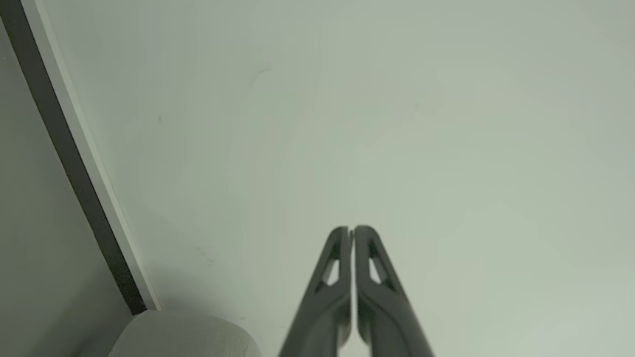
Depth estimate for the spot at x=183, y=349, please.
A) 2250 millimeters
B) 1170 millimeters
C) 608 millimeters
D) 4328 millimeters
C

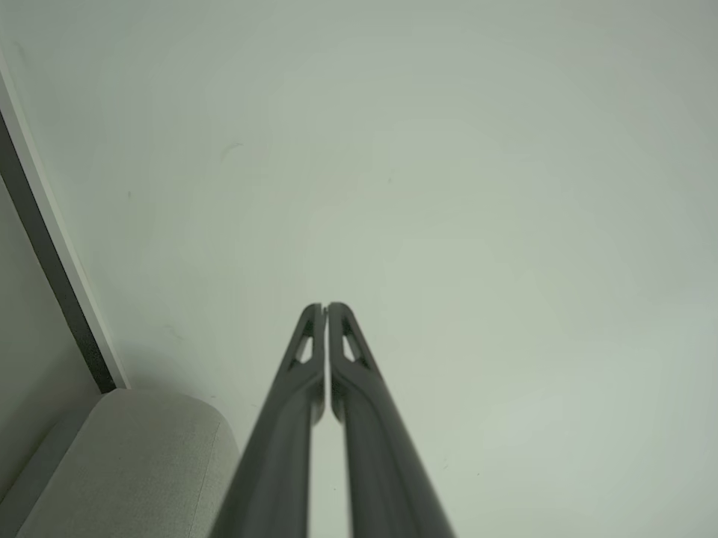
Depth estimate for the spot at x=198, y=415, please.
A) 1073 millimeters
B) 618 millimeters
B

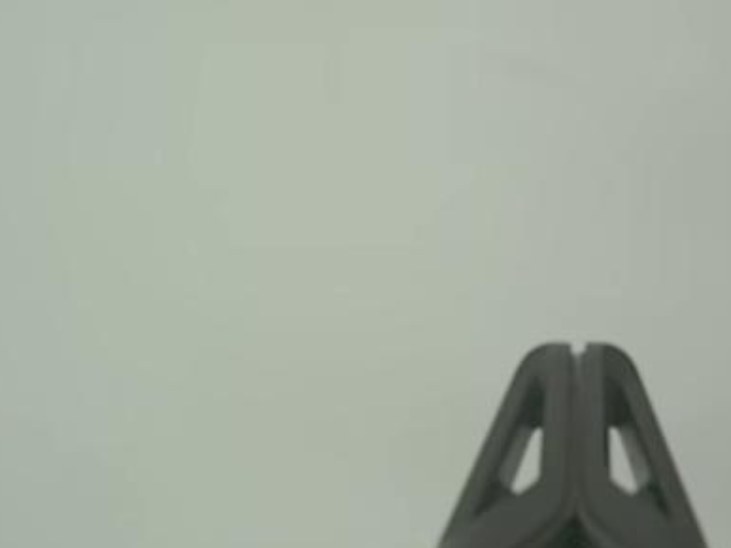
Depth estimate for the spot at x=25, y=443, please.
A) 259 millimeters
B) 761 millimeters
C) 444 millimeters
B

